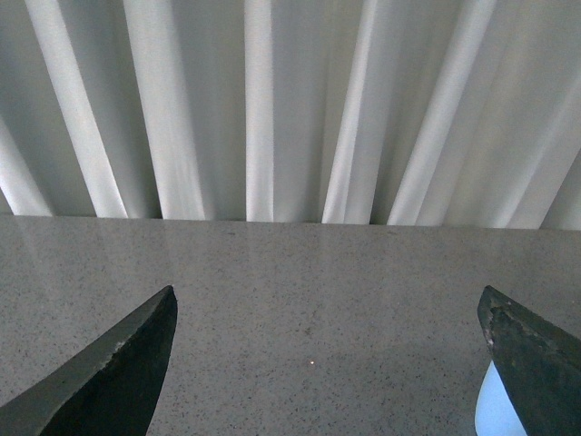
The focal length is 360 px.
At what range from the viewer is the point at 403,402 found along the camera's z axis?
372 millimetres

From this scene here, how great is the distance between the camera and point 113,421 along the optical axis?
0.07m

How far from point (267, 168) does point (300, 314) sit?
0.807 ft

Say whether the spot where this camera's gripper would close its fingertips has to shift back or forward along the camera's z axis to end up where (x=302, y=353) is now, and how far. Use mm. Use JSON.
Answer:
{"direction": "forward", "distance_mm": 318}

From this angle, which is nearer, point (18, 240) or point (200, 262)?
point (200, 262)

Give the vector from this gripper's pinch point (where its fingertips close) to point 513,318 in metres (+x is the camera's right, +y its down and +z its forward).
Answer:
(0.044, 0.001, -0.016)

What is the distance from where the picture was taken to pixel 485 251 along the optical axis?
1.982 feet

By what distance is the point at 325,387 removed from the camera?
38.4 centimetres

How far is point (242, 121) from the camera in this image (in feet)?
1.90

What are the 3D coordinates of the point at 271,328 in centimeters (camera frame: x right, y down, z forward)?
(-2.3, 13.0, 45.0)

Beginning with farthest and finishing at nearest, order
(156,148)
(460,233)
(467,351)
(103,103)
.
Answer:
(460,233), (156,148), (103,103), (467,351)

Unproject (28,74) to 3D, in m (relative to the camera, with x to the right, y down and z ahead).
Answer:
(-0.395, -0.224, 0.542)

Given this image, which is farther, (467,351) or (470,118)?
(470,118)

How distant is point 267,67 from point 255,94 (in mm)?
42

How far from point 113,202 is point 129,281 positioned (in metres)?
0.19

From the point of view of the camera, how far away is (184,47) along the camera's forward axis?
0.49m

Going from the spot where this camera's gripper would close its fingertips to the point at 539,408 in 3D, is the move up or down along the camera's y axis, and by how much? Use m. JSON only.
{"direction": "down", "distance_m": 0.019}

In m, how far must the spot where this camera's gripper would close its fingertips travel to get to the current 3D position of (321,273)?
0.44

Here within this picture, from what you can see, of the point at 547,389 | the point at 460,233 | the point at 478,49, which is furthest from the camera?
the point at 460,233

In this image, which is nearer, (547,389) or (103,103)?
(547,389)

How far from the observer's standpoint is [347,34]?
50.6 centimetres

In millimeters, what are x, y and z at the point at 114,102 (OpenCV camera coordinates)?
(-267, -185, 548)

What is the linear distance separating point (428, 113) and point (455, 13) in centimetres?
12.9

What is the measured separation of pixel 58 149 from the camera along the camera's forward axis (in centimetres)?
61.3

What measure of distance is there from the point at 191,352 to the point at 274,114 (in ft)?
1.13

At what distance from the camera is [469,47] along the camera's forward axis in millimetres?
465

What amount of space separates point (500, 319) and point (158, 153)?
57.5cm
